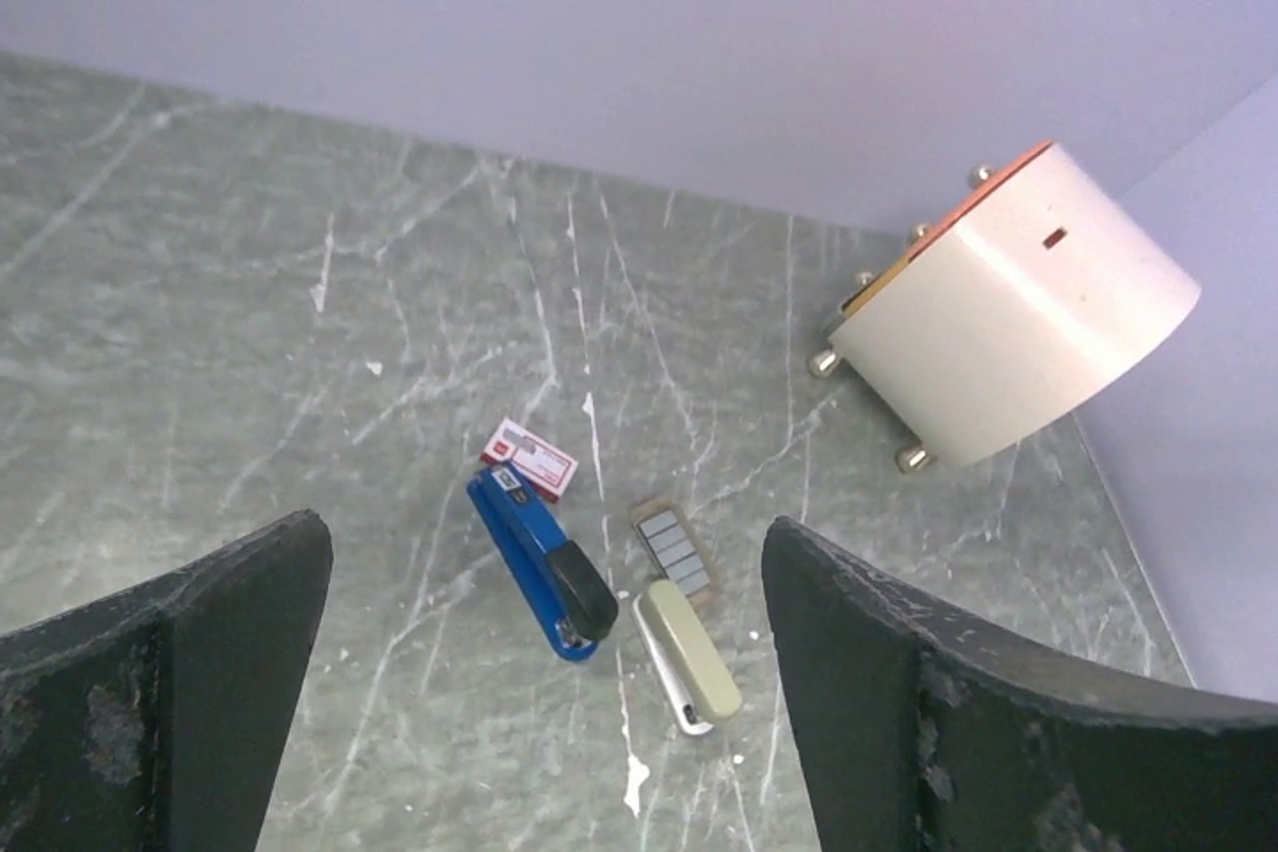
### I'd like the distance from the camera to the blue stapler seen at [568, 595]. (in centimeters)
50.9 cm

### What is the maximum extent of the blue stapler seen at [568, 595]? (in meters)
0.144 m

